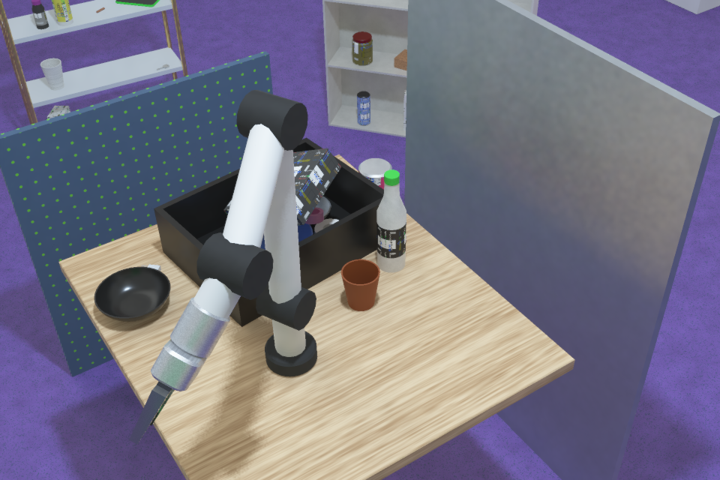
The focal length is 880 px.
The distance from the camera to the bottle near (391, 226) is 1.75m.
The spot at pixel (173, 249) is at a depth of 1.83m.
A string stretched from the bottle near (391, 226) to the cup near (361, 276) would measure 0.12m.
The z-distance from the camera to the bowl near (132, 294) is 1.79m.
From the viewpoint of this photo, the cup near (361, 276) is 1.76m away.
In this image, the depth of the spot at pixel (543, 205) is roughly 1.90m.
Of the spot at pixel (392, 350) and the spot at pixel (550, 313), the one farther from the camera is the spot at pixel (550, 313).
